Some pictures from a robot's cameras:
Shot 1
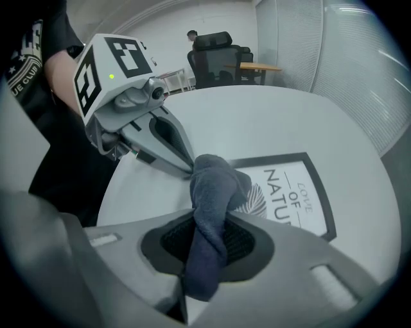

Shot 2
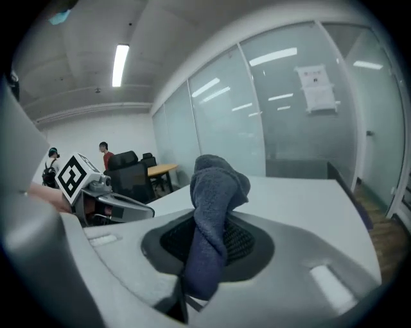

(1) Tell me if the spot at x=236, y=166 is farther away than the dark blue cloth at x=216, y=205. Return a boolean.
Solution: true
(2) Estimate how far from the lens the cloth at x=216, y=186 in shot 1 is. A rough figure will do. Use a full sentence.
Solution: The camera depth at the cloth at x=216, y=186 in shot 1 is 0.10 meters.
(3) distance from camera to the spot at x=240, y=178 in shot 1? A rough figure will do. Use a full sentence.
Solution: Seen from the camera, the spot at x=240, y=178 in shot 1 lies at a depth of 0.12 meters.
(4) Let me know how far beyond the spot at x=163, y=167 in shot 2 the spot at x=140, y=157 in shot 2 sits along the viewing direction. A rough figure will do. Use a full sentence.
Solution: Relative to the camera, the spot at x=140, y=157 in shot 2 is deeper than the spot at x=163, y=167 in shot 2 by 1.17 meters.
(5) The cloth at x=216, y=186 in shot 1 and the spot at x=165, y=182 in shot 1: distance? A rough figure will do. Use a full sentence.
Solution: Between the cloth at x=216, y=186 in shot 1 and the spot at x=165, y=182 in shot 1, the distance is 0.11 meters.
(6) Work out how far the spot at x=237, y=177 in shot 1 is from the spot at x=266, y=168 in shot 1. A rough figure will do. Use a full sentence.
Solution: distance from the spot at x=237, y=177 in shot 1 to the spot at x=266, y=168 in shot 1 is roughly 0.07 meters
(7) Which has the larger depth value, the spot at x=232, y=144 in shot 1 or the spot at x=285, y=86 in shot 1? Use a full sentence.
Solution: Checking the spot at x=232, y=144 in shot 1 against the spot at x=285, y=86 in shot 1, the farther from the camera turns out to be the spot at x=285, y=86 in shot 1.
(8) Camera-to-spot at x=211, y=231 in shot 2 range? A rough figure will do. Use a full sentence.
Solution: The camera is separated from the spot at x=211, y=231 in shot 2 by 0.08 meters.
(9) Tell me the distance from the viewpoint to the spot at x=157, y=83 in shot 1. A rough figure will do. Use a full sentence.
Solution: The photo places the spot at x=157, y=83 in shot 1 at a depth of 0.08 meters.
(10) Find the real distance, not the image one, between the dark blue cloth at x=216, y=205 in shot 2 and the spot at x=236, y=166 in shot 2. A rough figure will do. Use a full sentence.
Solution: A straight line from the dark blue cloth at x=216, y=205 in shot 2 to the spot at x=236, y=166 in shot 2 would be 1.40 meters long.
